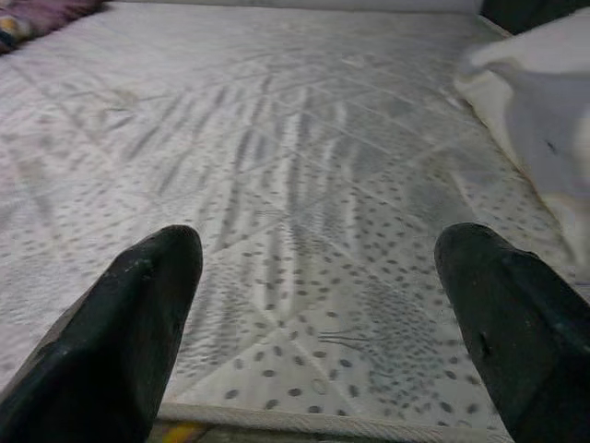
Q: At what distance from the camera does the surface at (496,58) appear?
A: Around 539 millimetres.
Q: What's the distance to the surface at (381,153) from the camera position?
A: Around 503 millimetres.
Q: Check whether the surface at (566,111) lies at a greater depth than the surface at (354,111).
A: No.
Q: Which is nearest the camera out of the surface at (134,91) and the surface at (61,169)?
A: The surface at (61,169).
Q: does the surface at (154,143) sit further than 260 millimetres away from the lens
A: Yes.
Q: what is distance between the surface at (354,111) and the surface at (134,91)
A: Around 386 millimetres.
